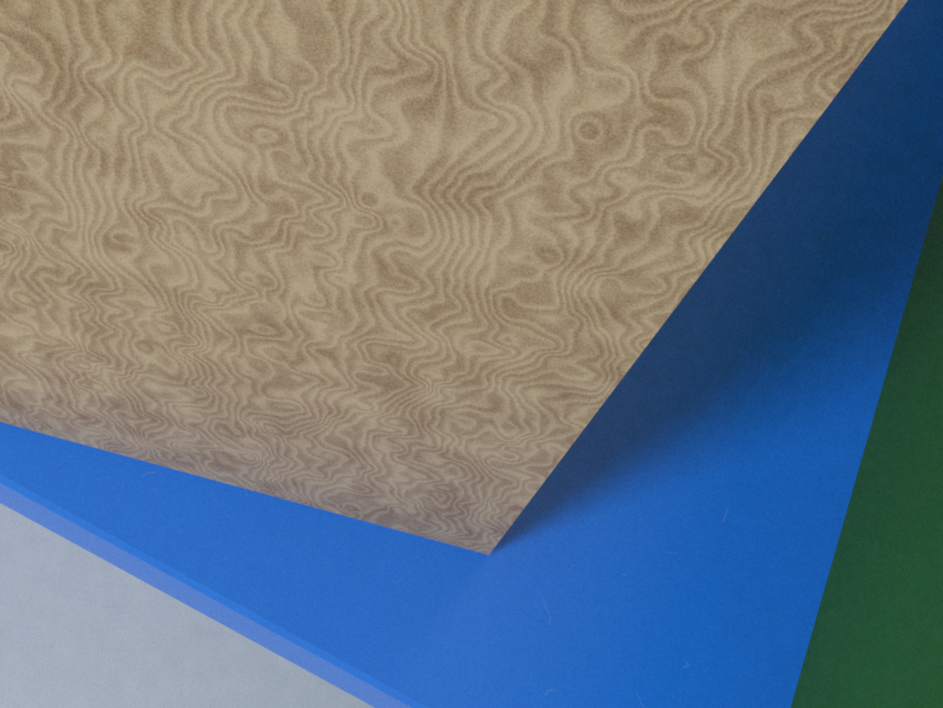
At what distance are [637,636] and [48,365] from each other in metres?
0.220

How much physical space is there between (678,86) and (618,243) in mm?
46

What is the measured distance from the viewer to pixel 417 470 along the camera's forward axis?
1.124 feet

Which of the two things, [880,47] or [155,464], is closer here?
[155,464]

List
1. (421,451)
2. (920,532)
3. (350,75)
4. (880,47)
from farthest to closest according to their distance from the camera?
(880,47)
(920,532)
(421,451)
(350,75)

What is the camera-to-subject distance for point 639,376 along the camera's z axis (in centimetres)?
44.4

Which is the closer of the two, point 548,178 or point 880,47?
point 548,178

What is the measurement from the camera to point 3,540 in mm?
1116

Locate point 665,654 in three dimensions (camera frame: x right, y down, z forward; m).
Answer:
(0.070, 0.107, 0.390)

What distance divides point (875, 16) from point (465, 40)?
0.067 metres

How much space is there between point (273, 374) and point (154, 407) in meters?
0.056

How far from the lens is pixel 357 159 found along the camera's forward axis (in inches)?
8.70

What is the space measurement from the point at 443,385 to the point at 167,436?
4.50 inches

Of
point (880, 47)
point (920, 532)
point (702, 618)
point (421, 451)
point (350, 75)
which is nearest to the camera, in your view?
point (350, 75)

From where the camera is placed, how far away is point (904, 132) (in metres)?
0.550

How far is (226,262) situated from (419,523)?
0.487 ft

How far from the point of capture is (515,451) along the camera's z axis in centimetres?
31.8

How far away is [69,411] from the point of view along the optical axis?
1.168 ft

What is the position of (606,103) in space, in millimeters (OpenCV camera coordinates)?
(24, -45, 195)

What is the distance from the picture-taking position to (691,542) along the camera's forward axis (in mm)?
413

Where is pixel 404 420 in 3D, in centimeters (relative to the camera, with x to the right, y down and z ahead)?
(-1.9, 1.9, 31.5)

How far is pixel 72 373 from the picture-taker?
0.331 metres
